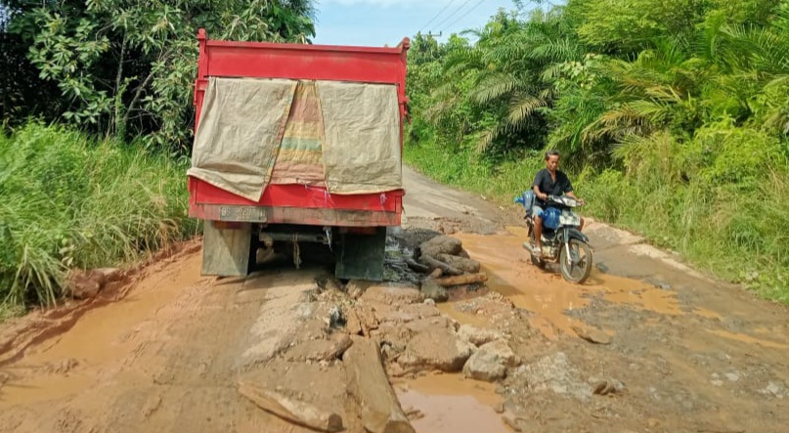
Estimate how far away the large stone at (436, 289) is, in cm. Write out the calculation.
Opposite edges: (420, 291), (447, 291)
Actual size ≈ 27.7 cm
Size in the image = 447 - 420 = 27 px
Focal length ≈ 630 px
Distance = focal length * actual size / size in the image = 630 * 27.7 / 27 = 646.3 cm
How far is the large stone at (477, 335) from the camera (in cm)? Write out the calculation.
Opposite edges: (458, 328), (502, 337)
Actual size ≈ 37.0 cm
Size in the image = sqrt((502 - 458)^2 + (337 - 328)^2) = 45 px
Distance = focal length * actual size / size in the image = 630 * 37.0 / 45 = 518.0 cm
